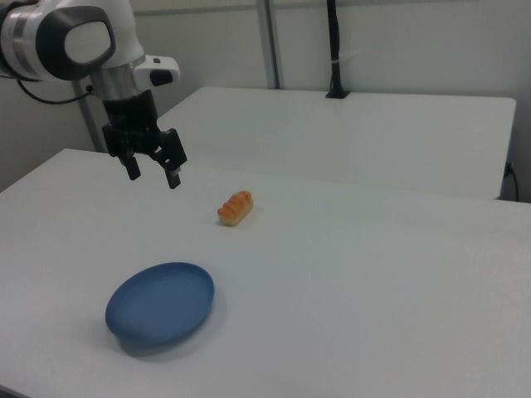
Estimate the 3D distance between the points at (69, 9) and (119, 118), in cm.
17.9
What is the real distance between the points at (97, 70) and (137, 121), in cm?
9.3
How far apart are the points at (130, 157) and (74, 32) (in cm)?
28.1
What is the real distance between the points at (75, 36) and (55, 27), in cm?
2.4
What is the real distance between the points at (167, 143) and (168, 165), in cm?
4.5
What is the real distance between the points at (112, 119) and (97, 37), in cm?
15.2
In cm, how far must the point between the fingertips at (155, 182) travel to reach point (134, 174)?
4.5
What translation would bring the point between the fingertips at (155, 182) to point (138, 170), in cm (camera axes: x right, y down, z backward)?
-3.5, -2.1, -2.1
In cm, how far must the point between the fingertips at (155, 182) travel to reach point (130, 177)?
4.7
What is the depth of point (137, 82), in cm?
73.2
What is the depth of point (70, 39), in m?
0.619
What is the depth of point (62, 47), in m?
0.614
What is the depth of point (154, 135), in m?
0.787
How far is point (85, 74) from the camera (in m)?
0.661
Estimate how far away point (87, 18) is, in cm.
63.3
